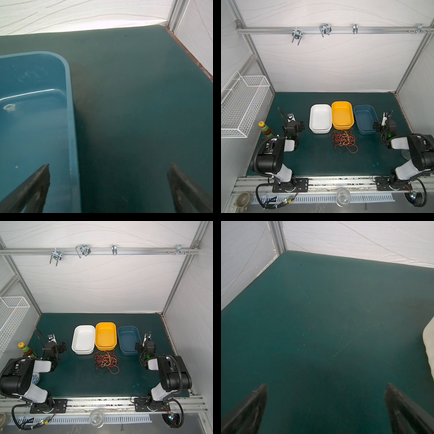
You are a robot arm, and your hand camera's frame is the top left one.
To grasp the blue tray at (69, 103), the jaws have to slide left.
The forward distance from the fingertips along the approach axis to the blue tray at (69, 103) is 4cm.
